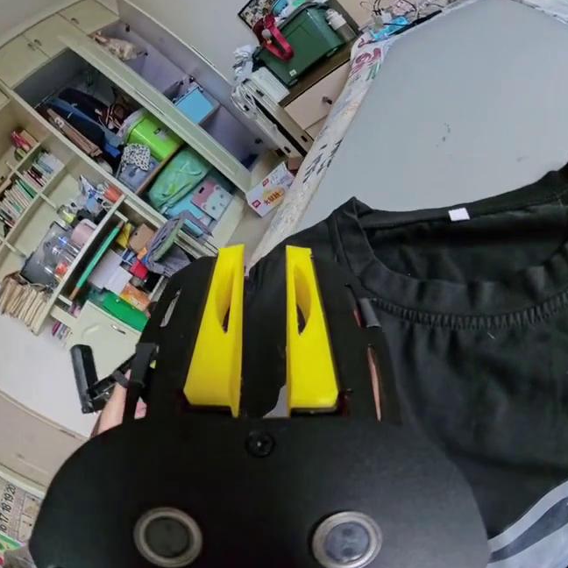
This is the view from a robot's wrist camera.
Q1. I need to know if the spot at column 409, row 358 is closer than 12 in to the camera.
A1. yes

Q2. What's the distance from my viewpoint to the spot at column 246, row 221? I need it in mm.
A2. roughly 2175 mm

